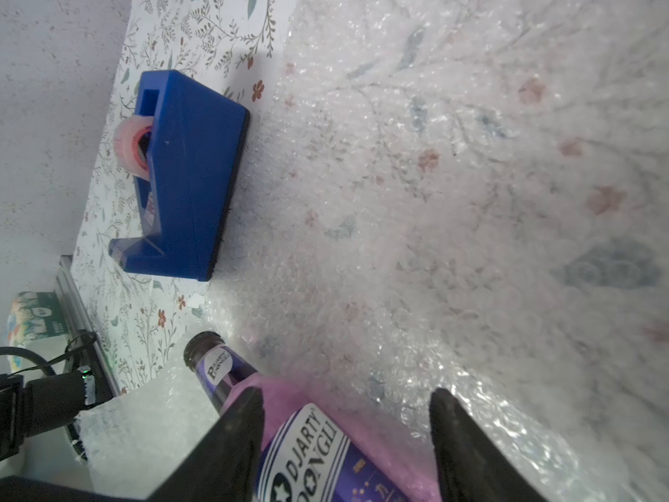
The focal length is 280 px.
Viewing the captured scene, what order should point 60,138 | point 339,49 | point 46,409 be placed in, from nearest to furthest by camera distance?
point 339,49, point 46,409, point 60,138

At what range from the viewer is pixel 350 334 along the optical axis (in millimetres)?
177

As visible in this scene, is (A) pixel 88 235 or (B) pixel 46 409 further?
(A) pixel 88 235

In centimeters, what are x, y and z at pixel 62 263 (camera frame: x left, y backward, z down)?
(54.1, -58.2, 2.3)

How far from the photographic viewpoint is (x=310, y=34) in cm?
21.5

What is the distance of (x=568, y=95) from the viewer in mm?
118

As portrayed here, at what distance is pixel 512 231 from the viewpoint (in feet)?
0.42

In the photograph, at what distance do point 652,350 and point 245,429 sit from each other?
0.14m

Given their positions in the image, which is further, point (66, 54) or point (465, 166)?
point (66, 54)

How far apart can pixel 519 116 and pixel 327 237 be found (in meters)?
0.12

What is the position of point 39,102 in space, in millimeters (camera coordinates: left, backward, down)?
(490, -483, -230)

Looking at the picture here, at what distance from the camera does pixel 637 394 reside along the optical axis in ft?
0.33

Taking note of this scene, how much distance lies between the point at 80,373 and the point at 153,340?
0.517 feet

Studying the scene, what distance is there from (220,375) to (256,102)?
0.21 m

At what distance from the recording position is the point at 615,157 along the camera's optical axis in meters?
0.11

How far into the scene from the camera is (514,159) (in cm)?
12.9

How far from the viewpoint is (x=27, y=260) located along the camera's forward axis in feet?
1.84
